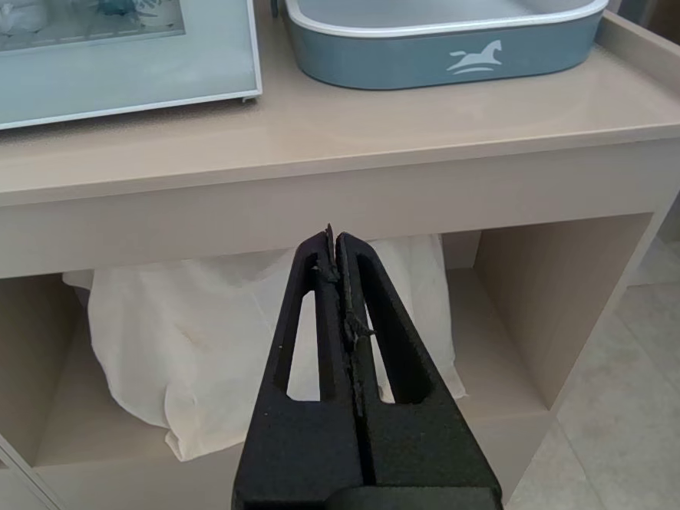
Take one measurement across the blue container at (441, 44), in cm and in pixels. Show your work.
True size ≈ 31.3 cm
Edge pixels: (293, 44), (592, 44)
Size in pixels = 592 - 293 = 299 px
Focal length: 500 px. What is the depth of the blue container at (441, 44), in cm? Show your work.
Depth = focal length * true size / size in pixels = 500 * 31.3 / 299 = 52.3 cm
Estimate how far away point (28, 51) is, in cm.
43.5
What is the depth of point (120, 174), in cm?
42.6
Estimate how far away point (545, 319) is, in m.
0.75
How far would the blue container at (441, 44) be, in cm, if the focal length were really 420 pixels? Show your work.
Depth = focal length * true size / size in pixels = 420 * 31.3 / 299 = 44.0 cm
